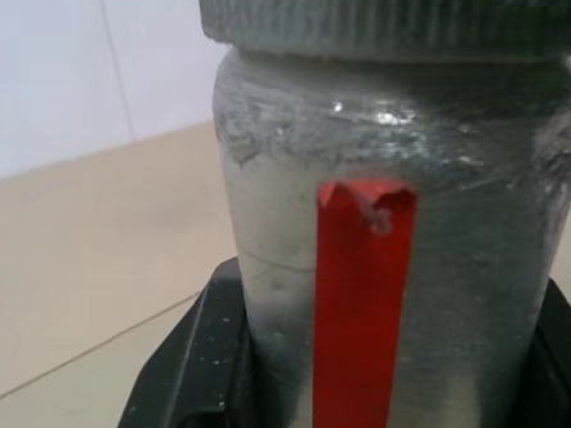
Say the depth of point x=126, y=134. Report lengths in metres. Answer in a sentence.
The distance between the camera and point x=126, y=134 comes out to 0.699 m.
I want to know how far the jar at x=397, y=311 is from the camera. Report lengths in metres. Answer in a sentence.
Seen from the camera, the jar at x=397, y=311 lies at a depth of 0.056 m.
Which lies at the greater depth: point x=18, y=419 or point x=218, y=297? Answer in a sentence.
In this photo, of point x=18, y=419 and point x=218, y=297, the more distant one is point x=18, y=419.
